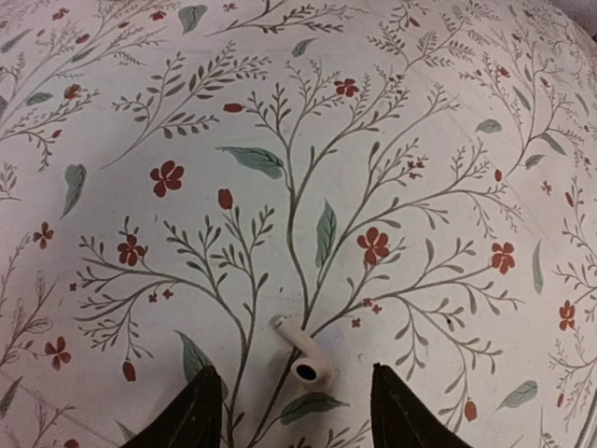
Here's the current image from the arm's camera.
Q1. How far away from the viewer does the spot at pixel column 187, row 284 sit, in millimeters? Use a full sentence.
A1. In this image, the depth of the spot at pixel column 187, row 284 is roughly 120 millimeters.

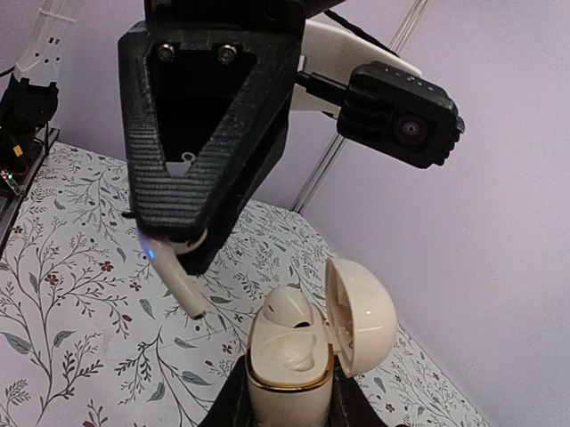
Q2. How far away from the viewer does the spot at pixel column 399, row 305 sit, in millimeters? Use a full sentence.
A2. In this image, the depth of the spot at pixel column 399, row 305 is roughly 649 millimeters.

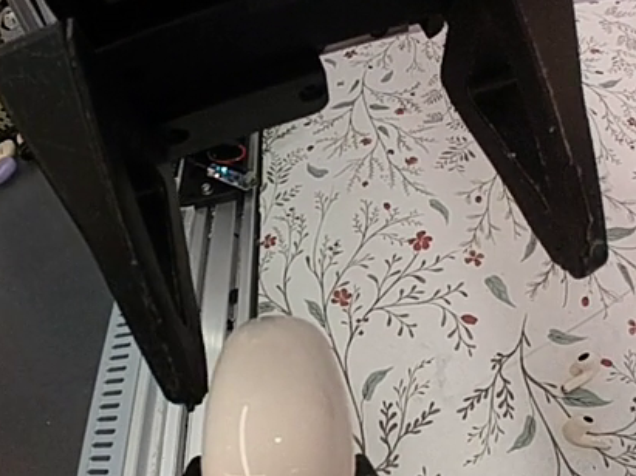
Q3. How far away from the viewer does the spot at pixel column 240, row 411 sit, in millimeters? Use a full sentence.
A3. In this image, the depth of the spot at pixel column 240, row 411 is roughly 73 millimeters.

